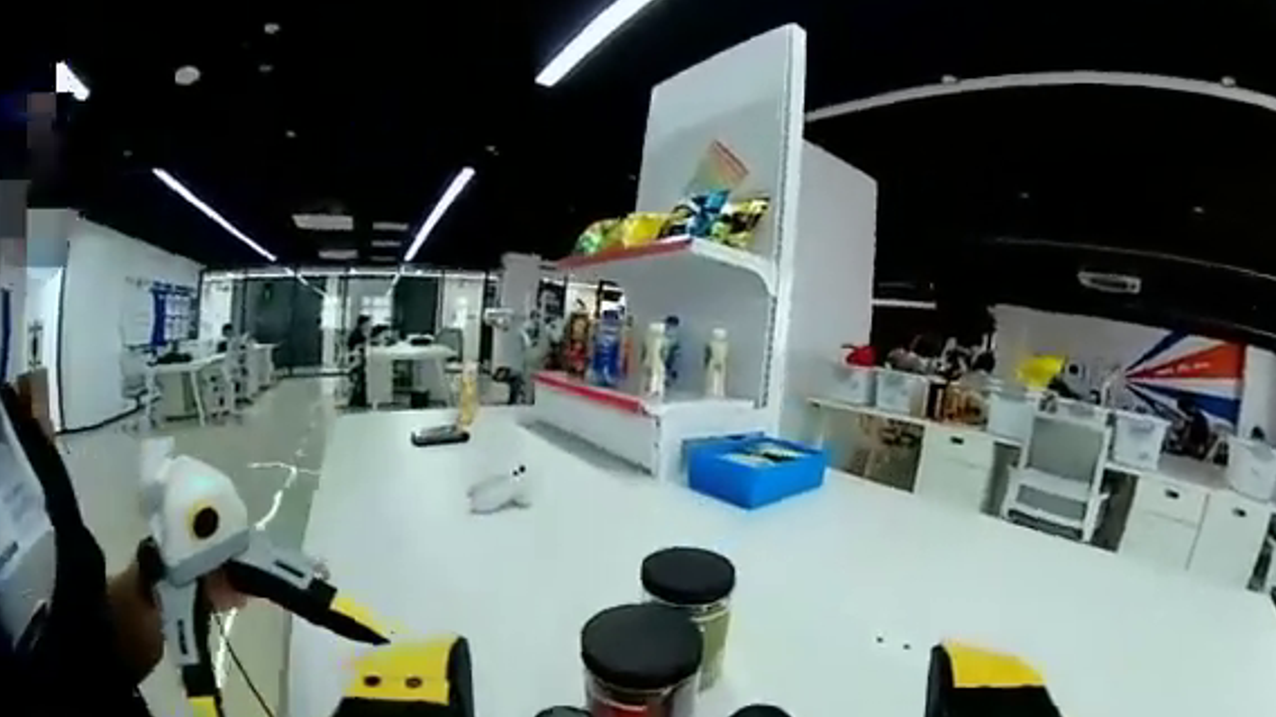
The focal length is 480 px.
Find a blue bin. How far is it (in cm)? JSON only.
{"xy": [758, 468], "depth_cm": 89.2}
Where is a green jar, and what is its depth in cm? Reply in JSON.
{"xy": [690, 603], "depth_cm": 37.1}
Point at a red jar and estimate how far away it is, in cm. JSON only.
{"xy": [641, 684], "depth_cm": 26.3}
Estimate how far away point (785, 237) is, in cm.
118.0
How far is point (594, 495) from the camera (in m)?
0.911
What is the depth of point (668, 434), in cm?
104.5
